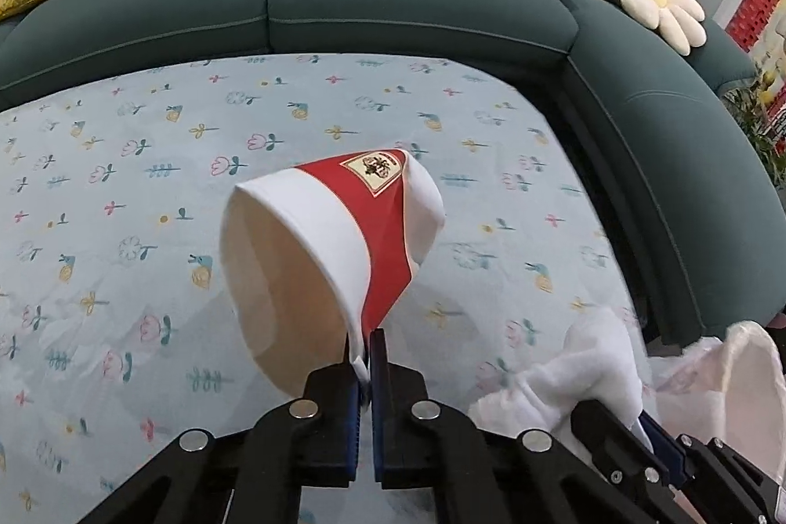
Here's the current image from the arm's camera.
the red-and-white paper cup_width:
5.9 cm
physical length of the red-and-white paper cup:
8.4 cm
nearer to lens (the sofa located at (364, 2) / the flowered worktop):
The flowered worktop
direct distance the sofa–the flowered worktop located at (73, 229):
60.5 cm
